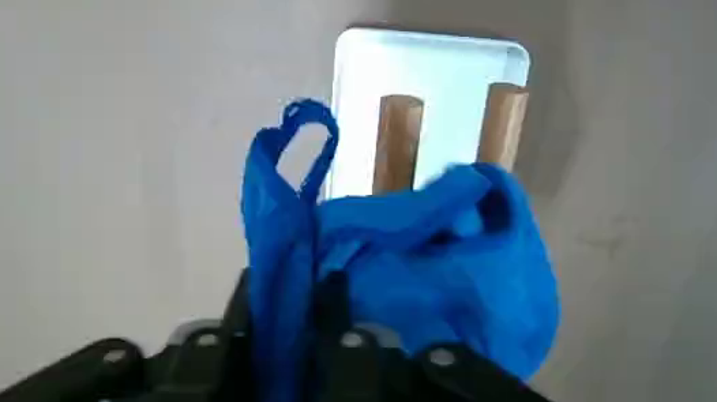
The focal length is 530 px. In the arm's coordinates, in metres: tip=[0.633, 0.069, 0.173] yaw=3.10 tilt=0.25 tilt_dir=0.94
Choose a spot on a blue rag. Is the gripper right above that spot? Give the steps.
Blue rag: at (445, 260)
Going straight down, the gripper lands at: (296, 297)
Error right in the image: about 0.042 m
Error up in the image: about 0.014 m
Image right, in the arm's axes = (cos(yaw), sin(yaw)) = (cos(3.10), sin(3.10)) = (-0.999, 0.042)
Image up, in the arm's axes = (-sin(yaw), cos(yaw)) = (-0.042, -0.999)
Move = error right * image right + error up * image up = 0.042 * (-0.999, 0.042) + 0.014 * (-0.042, -0.999) = (-0.043, -0.012) m
New position = tip + move = (0.633, 0.069) + (-0.043, -0.012) = (0.590, 0.057) m
Length of the move = sqrt((-0.043)^2 + (-0.012)^2) = 0.045 m
Lined up (within 0.02 m)? 0.045 >= 0.02, so no
